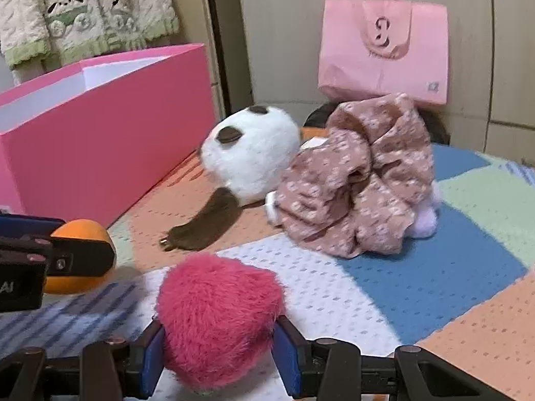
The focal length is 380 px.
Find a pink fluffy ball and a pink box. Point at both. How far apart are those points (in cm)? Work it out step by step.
Pink fluffy ball: pixel (218, 306), depth ≈ 13.0 cm
Pink box: pixel (84, 138), depth ≈ 26.0 cm
Gap in the image plane ≈ 13.8 cm
Depth gap = 26.0 - 13.0 = 13.0 cm
Distance = √(gap in the image plane² + depth gap²) = √(13.8² + 13.0²) = 19.0 cm
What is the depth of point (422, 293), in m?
0.195
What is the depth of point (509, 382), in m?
0.136
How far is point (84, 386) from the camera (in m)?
0.074
